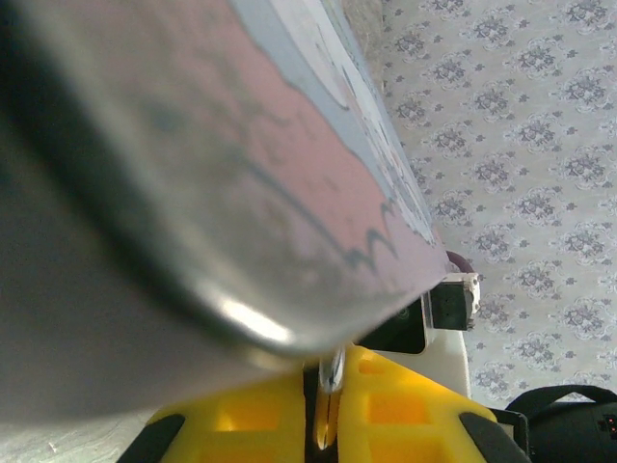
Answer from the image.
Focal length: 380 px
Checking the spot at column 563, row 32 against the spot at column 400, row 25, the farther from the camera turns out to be the spot at column 400, row 25.
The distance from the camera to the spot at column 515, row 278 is 611 mm.
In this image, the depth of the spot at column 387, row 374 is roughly 76 mm.
